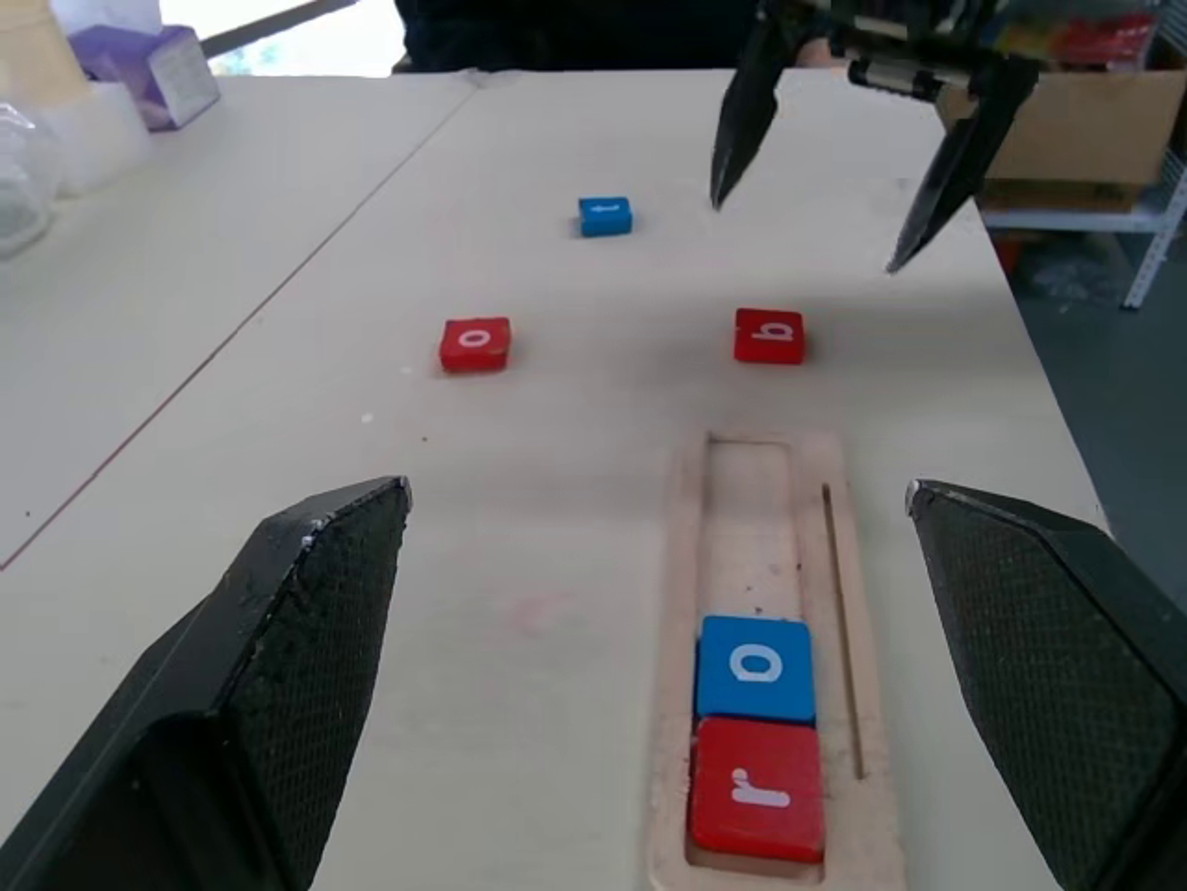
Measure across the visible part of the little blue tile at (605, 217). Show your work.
Actual span ~ 3.0 cm
Edge pixels: (579, 217), (633, 217)
Apparent span = 633 - 579 = 54 px
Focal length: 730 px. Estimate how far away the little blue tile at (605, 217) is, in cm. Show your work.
Distance = focal length * actual span / apparent span = 730 * 3.0 / 54 = 40.6 cm
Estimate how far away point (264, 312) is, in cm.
36.3
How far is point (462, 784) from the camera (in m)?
0.182
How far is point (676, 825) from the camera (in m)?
0.173
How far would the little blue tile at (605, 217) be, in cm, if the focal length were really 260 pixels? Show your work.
Distance = focal length * actual span / apparent span = 260 * 3.0 / 54 = 14.4 cm
